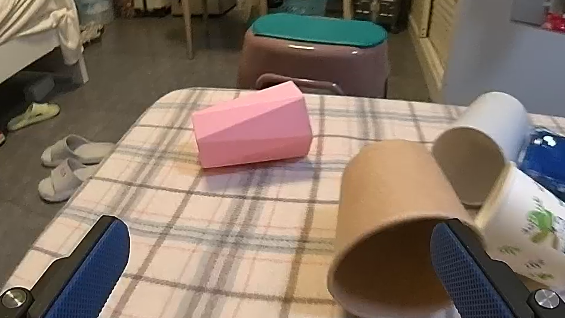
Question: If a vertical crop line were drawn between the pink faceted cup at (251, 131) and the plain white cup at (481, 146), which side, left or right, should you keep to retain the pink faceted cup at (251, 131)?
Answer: Left.

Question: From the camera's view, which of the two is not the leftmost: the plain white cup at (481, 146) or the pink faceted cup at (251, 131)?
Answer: The plain white cup.

